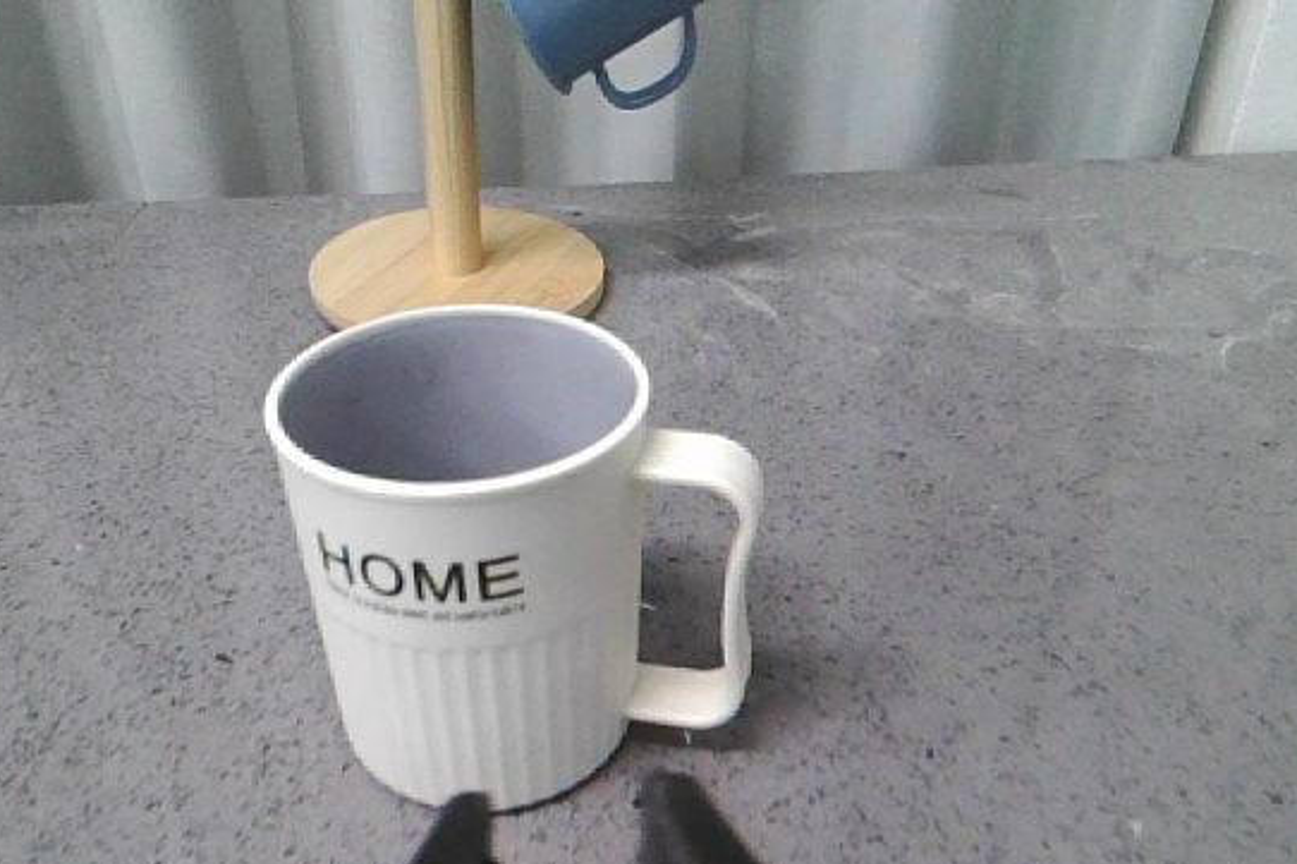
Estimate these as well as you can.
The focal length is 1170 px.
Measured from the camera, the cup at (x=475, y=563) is 22 centimeters away.
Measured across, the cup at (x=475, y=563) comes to 10 centimeters.
